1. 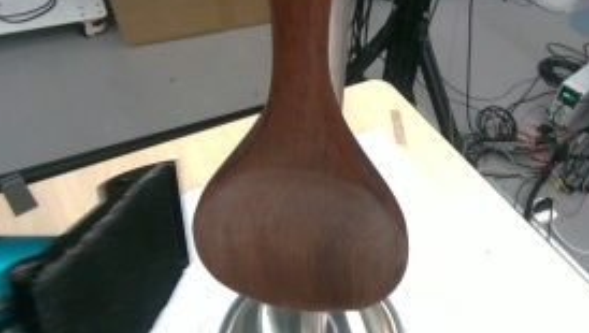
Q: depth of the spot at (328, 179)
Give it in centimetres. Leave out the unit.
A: 12.9
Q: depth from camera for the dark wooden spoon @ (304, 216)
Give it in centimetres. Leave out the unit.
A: 14.6
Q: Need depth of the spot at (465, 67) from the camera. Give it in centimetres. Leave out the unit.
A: 174.9
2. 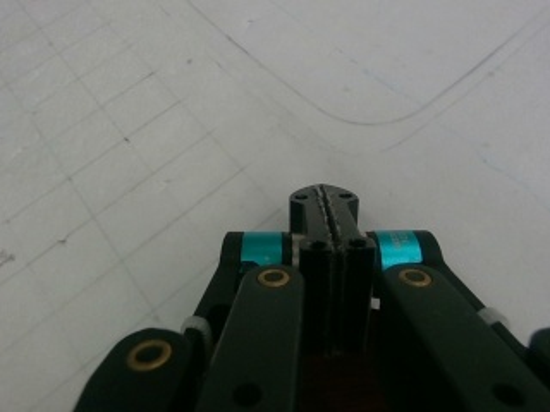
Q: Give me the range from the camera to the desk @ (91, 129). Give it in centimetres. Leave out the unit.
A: 13.7
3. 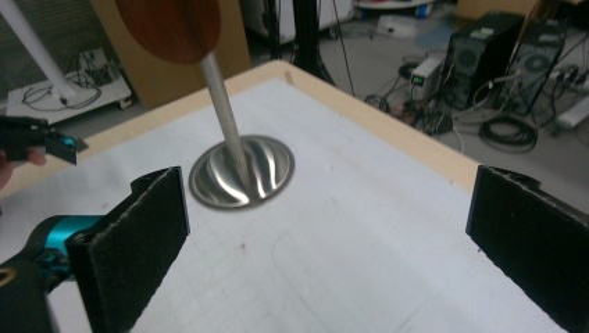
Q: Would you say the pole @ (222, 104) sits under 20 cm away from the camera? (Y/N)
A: N
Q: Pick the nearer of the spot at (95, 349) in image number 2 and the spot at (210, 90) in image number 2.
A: spot at (95, 349) in image number 2
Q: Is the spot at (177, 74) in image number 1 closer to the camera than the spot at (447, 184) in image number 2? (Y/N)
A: N
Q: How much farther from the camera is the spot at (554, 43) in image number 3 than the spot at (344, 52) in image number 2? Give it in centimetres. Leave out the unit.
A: 110.3
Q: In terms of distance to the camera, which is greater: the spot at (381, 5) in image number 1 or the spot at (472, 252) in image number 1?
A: spot at (381, 5) in image number 1
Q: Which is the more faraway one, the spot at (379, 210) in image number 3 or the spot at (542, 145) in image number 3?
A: spot at (542, 145) in image number 3
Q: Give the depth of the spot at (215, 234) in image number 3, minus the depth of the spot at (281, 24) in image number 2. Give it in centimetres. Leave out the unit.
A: 20.0
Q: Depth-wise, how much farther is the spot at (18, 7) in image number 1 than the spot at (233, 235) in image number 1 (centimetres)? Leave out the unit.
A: 164.6
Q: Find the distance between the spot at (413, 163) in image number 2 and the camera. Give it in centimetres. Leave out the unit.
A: 11.6
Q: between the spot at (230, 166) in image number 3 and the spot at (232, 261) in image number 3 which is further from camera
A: spot at (230, 166) in image number 3
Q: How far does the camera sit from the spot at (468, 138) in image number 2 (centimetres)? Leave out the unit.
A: 11.7
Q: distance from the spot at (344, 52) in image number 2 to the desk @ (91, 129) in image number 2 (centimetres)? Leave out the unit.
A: 9.7
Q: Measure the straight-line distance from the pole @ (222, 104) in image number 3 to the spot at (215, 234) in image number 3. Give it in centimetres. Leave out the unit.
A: 14.9
